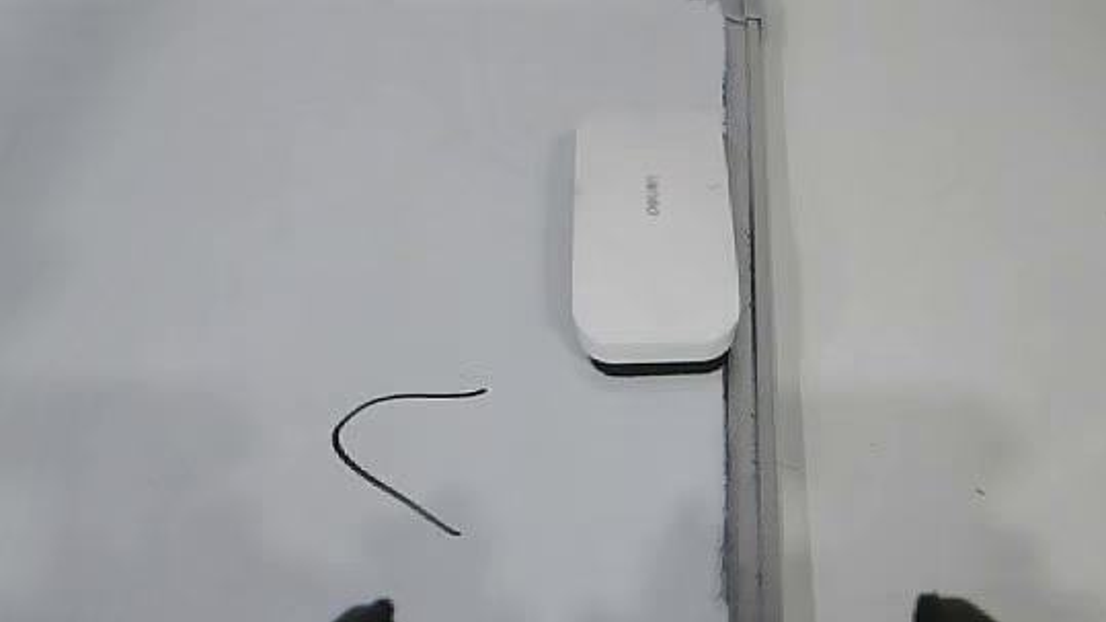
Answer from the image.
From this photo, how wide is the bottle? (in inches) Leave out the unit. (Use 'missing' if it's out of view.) missing
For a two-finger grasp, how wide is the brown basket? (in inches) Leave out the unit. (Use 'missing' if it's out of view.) missing
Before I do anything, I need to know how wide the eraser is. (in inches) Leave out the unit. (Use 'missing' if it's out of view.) 2.5
